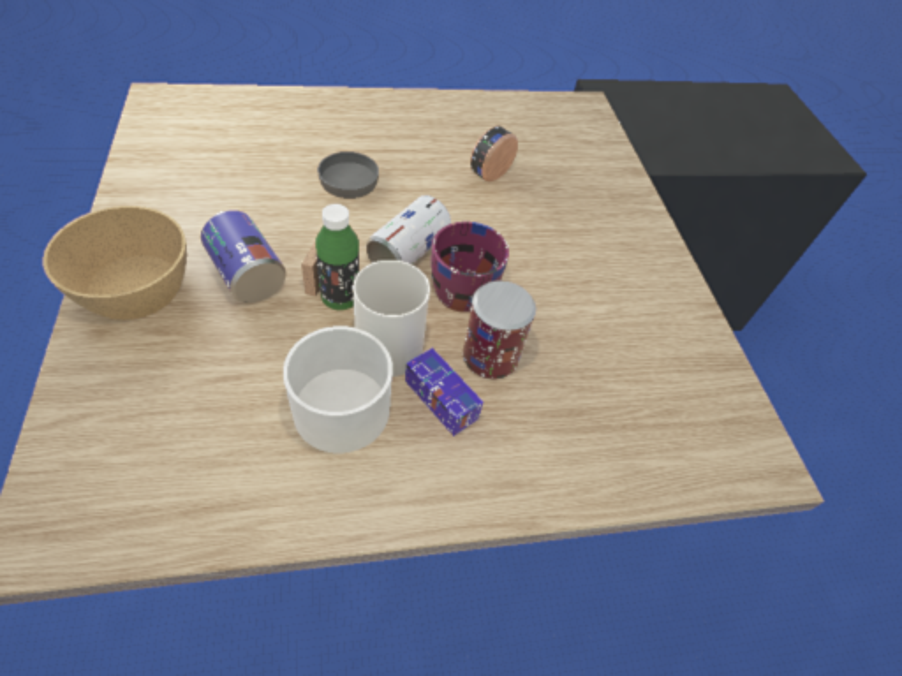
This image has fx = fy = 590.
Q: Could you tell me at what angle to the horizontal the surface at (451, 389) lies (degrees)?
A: 0
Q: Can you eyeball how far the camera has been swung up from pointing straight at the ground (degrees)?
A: 38
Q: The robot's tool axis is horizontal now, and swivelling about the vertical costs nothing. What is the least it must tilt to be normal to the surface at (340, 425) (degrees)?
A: 0
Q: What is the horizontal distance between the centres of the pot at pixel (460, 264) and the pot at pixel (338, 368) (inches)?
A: 9.8
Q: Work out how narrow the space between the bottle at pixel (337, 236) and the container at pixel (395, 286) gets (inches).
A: 1.6
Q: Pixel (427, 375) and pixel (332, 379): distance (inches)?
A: 4.6
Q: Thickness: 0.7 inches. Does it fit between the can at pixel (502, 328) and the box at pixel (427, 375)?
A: Yes.
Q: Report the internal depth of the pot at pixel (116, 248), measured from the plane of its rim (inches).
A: 2.6
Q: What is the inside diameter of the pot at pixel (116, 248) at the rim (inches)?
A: 5.9
